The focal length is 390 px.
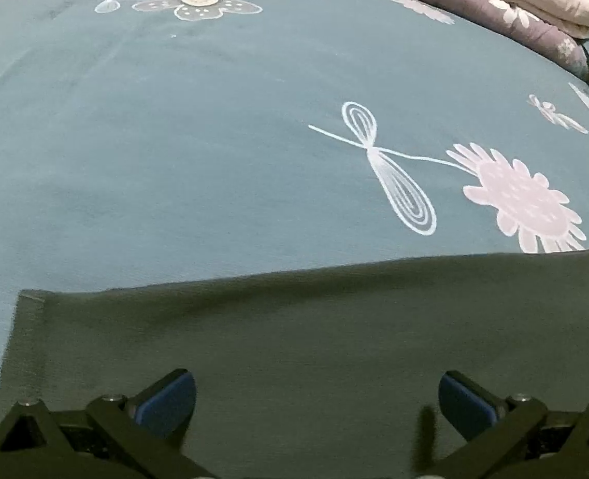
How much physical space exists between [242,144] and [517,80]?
514mm

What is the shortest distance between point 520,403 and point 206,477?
0.082 metres

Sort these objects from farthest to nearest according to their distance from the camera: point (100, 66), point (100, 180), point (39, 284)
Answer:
point (100, 66) → point (100, 180) → point (39, 284)

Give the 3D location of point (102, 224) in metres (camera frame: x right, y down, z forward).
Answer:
(-0.104, -0.010, 0.191)

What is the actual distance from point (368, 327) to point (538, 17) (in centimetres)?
103.5

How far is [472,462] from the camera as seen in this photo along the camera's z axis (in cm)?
6.2

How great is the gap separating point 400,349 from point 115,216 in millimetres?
162

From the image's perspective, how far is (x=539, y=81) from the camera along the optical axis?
0.561 m

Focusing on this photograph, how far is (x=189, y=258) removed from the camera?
7.35 inches

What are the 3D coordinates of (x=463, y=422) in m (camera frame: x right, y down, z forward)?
(0.056, 0.060, 0.109)

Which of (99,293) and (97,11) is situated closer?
(99,293)

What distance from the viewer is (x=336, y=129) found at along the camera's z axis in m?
0.282

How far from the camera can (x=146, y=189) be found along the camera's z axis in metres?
0.212

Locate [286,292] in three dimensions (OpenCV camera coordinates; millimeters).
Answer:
(-4, 24, 175)

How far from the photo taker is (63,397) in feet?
0.423

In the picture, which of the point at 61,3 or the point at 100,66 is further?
the point at 61,3

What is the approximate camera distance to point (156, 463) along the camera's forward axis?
0.064m

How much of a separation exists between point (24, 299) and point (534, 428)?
21.0 centimetres

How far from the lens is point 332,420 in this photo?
0.468 feet

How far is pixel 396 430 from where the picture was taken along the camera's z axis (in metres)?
0.142

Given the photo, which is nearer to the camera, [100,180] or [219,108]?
[100,180]

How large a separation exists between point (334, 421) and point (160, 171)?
17.0 cm

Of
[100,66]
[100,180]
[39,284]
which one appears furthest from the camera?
[100,66]
